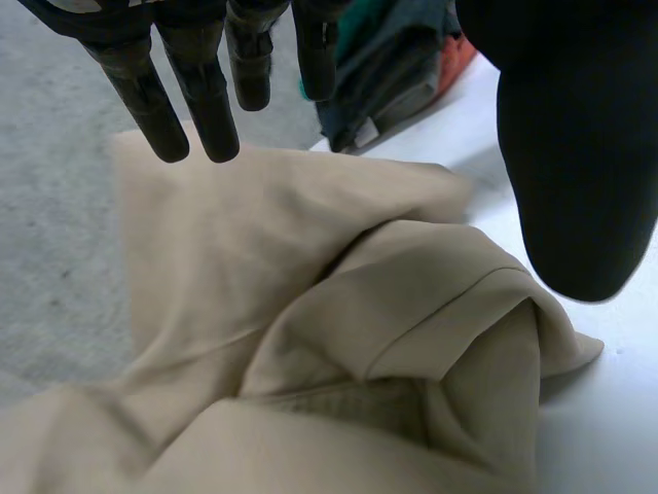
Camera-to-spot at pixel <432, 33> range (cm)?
I'd say 45.7 cm.
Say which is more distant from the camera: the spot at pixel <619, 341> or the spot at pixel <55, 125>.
I think the spot at pixel <55, 125>.
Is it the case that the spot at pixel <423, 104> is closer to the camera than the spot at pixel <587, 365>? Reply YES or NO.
NO
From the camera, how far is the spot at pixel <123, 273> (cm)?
Depth: 59.5 cm.
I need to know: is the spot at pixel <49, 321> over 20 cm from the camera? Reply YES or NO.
YES
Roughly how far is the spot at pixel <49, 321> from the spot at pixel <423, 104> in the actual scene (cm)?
Around 56.0 cm.
